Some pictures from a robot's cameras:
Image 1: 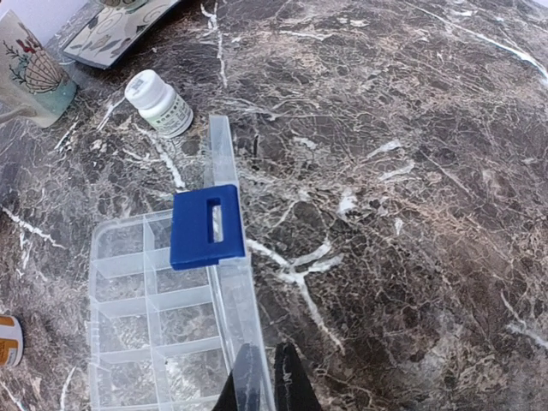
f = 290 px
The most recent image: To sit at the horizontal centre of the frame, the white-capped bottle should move right.
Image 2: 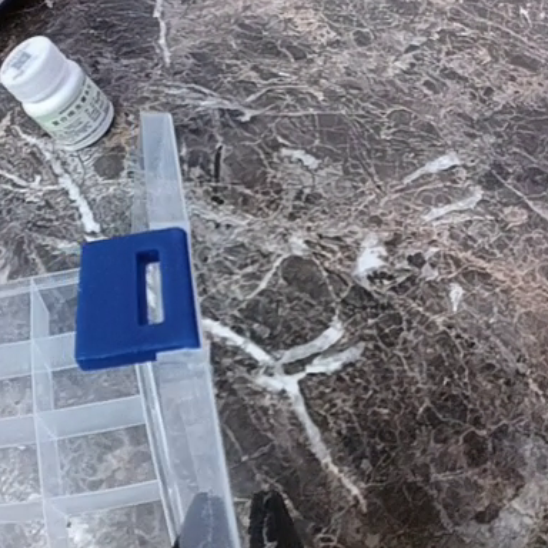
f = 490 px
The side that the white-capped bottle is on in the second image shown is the left.
